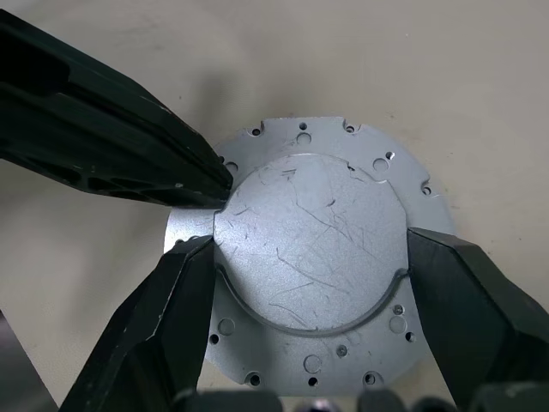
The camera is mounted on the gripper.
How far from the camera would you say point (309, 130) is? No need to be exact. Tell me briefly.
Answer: The photo places point (309, 130) at a depth of 11 cm.
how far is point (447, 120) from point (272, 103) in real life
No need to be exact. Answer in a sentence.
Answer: Taking depth into account, point (272, 103) and point (447, 120) are 7 cm apart.
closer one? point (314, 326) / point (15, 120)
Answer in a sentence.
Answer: Measured from the camera, the closer of point (314, 326) and point (15, 120) is point (15, 120).
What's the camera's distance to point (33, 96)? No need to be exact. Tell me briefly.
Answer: From the lens, point (33, 96) is about 7 cm away.
